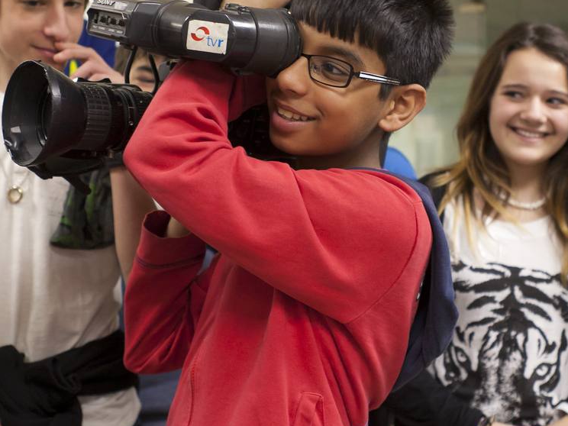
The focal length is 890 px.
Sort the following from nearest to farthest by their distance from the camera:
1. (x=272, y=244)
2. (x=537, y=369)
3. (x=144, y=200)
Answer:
(x=272, y=244)
(x=144, y=200)
(x=537, y=369)

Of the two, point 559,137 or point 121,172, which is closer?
point 121,172

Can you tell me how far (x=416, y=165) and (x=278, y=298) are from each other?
4392 millimetres

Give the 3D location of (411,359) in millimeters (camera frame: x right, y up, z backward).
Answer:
(166, -190, -1159)

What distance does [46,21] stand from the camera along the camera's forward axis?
1419 mm

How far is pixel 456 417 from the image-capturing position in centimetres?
152

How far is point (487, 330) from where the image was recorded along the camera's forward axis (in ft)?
5.14

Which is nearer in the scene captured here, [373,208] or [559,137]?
[373,208]

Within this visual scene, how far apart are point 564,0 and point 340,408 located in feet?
20.5

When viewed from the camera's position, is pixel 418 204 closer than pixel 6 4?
Yes

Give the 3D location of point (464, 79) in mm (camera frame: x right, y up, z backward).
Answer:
(1143, 848, -5598)

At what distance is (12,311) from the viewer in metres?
1.40

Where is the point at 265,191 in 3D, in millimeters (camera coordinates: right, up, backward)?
(-19, 23, -948)

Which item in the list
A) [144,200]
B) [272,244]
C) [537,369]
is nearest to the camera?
[272,244]

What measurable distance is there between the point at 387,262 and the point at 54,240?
0.61m

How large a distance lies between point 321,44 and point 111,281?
0.65 m

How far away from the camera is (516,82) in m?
1.68

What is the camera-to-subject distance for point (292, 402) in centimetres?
99

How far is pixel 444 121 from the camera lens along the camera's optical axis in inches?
220

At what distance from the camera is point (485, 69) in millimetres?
1769

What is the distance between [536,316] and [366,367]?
0.62 meters

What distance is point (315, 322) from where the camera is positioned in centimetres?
102

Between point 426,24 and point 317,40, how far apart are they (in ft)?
0.50
